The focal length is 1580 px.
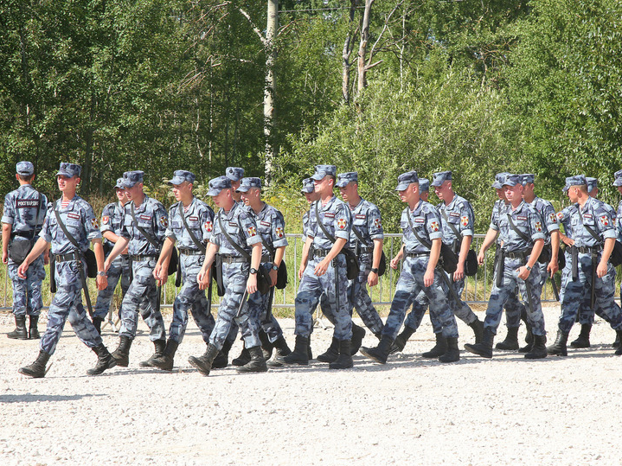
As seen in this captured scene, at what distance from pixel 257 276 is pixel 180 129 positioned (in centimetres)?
3544

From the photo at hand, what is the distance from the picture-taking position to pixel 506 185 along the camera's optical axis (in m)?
16.8

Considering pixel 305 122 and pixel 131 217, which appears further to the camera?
pixel 305 122

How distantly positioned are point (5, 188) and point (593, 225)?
2448 cm

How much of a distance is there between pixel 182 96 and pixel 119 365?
34.3 metres

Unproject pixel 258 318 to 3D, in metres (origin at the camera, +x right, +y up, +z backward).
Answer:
(-0.51, -0.82, -15.17)

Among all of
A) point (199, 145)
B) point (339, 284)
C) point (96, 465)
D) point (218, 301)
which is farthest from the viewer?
point (199, 145)

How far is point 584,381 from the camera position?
14.4 metres

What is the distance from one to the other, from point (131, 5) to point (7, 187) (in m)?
5.56

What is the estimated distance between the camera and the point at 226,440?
10.2 m

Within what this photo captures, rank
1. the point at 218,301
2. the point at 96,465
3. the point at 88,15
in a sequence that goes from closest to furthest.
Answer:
1. the point at 96,465
2. the point at 218,301
3. the point at 88,15

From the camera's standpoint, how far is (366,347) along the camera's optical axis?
17780 millimetres

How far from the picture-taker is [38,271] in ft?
64.9

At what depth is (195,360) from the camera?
14506 mm

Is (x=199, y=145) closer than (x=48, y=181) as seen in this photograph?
No

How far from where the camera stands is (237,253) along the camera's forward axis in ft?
49.0

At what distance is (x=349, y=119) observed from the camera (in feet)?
129

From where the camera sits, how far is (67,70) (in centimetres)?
3988

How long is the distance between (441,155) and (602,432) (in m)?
27.8

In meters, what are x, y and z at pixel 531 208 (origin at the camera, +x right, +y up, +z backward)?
(2.35, 0.26, -16.89)

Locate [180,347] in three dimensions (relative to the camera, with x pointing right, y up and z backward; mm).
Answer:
(-1554, -1369, -18826)

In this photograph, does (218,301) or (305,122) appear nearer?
(218,301)

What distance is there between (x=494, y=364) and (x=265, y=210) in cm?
295
